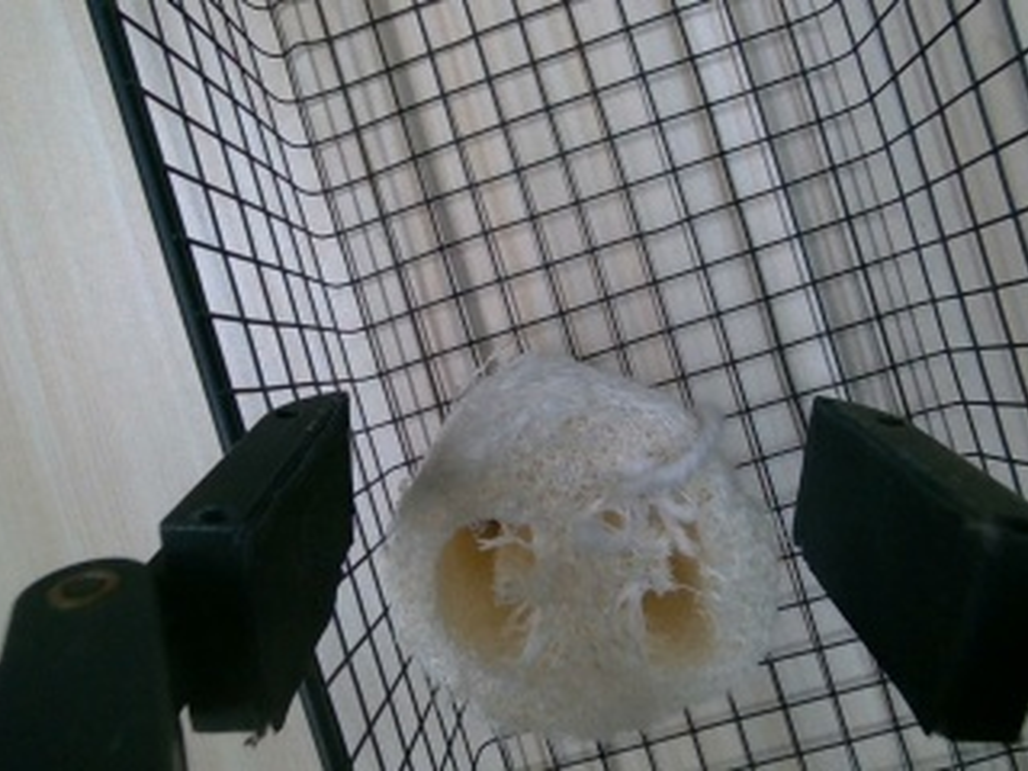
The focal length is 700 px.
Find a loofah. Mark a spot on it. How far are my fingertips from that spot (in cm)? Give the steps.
Where the fingertips would meet: pixel (561, 425), depth ~ 11.2 cm
Loofah: pixel (579, 570), depth ~ 9.0 cm
Ahead = object depth - fingertip depth = 9.0 - 11.2 = -2.2 cm
Right of the fingertips ~ 0.1 cm
Down from the fingertips ~ 1.7 cm
Straight-line distance = sqrt(ahead**2 + right**2 + down**2) = sqrt((-2.2)**2 + 0.1**2 + 1.7**2) = 2.8 cm
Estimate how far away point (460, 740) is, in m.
0.195
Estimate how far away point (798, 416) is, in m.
0.183
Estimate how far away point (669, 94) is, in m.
0.182
